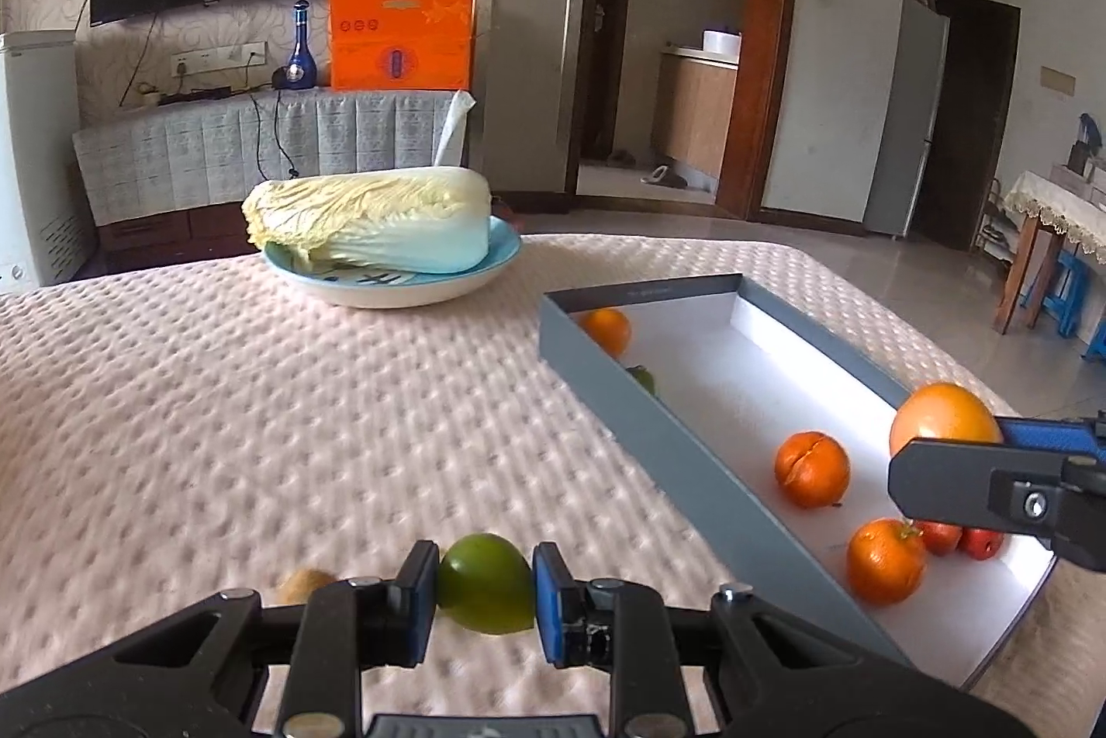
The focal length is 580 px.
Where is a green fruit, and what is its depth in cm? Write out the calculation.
Pixel: (485, 587)
Edge pixels: (485, 534), (485, 633)
Size in the image = 633 - 534 = 99 px
Physical size: about 2.5 cm
Distance = focal length * physical size / size in the image = 580 * 2.5 / 99 = 14.6 cm
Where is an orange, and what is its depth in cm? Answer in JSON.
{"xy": [951, 412], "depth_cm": 10.5}
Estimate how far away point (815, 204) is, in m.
2.447
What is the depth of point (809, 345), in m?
0.348
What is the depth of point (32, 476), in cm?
24.1
